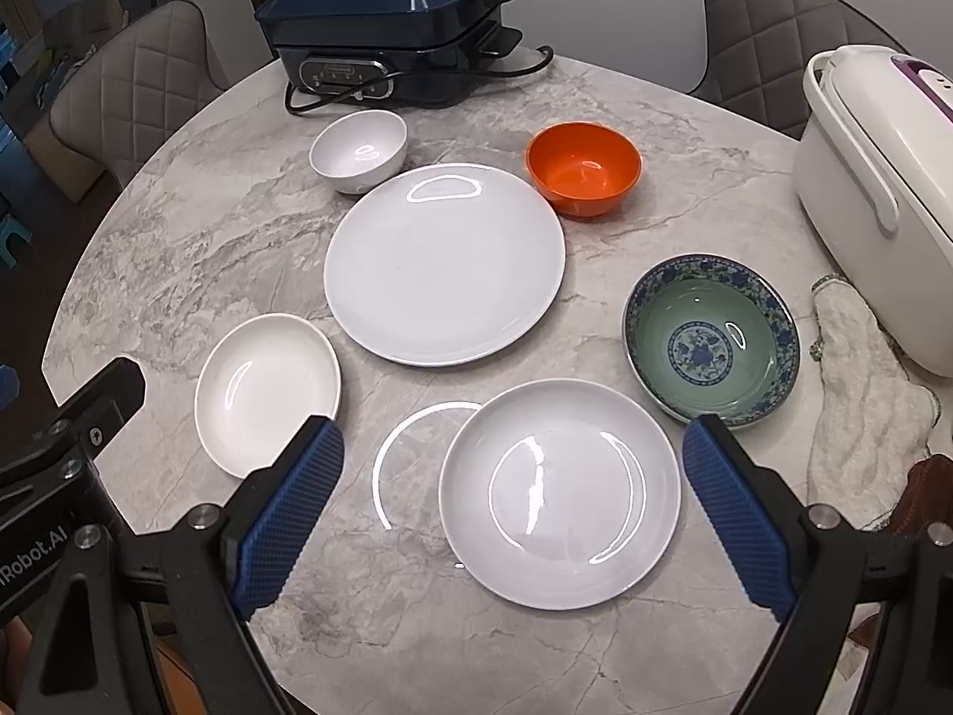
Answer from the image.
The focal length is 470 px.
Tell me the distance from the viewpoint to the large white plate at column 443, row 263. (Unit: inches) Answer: The large white plate at column 443, row 263 sits about 17.1in away.
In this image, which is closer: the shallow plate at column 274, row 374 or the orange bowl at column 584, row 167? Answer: Pretty sure it's the shallow plate.
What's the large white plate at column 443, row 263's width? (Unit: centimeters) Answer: About 22.8cm, judging by the image.
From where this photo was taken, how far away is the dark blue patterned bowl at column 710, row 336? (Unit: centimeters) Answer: 37.7cm or so.
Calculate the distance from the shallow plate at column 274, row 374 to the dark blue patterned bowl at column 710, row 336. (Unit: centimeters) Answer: I'd say 39.0cm.
